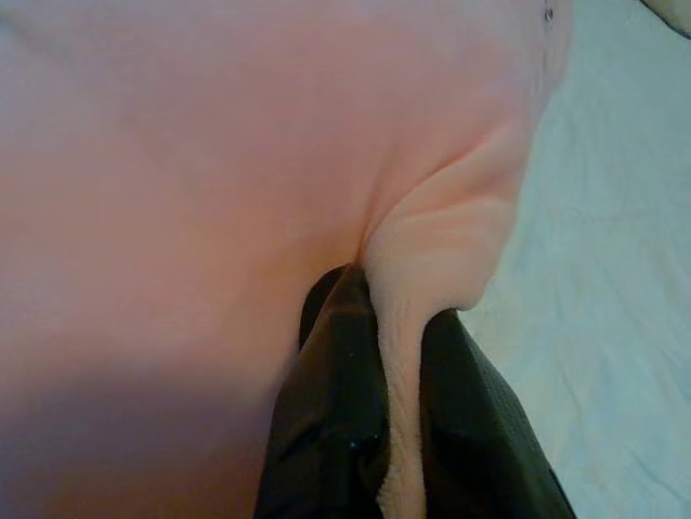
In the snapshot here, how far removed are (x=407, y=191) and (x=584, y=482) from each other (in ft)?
0.642

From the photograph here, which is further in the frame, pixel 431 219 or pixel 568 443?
pixel 568 443

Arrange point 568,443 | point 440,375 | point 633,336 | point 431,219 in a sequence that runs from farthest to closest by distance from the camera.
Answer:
point 633,336 → point 568,443 → point 431,219 → point 440,375

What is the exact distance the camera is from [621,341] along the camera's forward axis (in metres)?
0.273

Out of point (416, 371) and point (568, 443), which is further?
point (568, 443)

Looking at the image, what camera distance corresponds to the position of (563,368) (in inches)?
9.67

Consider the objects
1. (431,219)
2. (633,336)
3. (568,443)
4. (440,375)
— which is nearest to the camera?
(440,375)

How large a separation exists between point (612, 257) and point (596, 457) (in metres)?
0.151

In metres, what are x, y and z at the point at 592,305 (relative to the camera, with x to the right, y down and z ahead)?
(0.158, 0.029, 0.281)

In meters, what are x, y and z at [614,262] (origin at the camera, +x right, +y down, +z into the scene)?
(0.191, 0.002, 0.312)

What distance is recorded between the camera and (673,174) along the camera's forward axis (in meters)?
0.417

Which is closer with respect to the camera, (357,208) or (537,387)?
(357,208)

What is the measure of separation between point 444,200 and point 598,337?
0.715 feet

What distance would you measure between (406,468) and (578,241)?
0.298 meters

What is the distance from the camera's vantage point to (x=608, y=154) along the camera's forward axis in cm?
39.0

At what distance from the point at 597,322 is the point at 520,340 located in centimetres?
6.7

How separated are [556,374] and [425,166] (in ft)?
0.613

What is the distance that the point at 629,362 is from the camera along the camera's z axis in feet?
0.873

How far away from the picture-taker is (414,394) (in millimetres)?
62

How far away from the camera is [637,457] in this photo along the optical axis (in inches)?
9.15

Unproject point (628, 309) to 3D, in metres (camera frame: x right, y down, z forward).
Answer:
(0.188, 0.033, 0.291)

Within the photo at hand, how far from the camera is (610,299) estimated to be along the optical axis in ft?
0.951

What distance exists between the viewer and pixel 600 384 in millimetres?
249
